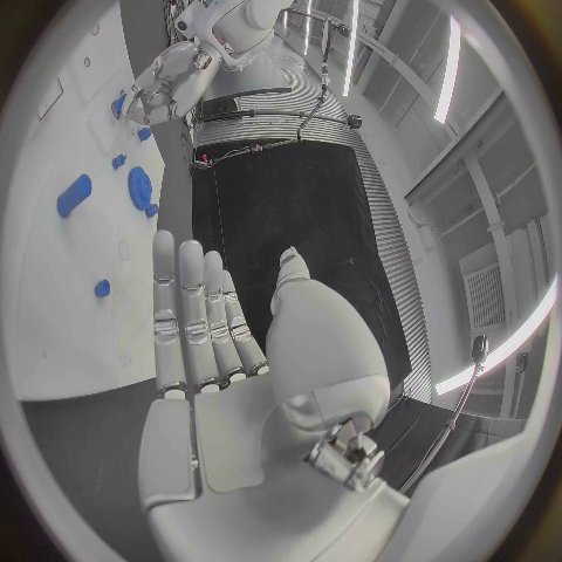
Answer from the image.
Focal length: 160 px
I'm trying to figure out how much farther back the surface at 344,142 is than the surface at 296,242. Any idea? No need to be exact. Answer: 35 centimetres
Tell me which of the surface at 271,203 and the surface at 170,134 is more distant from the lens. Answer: the surface at 271,203
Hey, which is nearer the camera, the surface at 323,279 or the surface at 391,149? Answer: the surface at 323,279
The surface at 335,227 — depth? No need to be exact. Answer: 108 centimetres
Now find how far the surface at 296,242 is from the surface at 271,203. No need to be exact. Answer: 26 centimetres
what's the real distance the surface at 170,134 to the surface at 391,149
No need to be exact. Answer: 264 centimetres
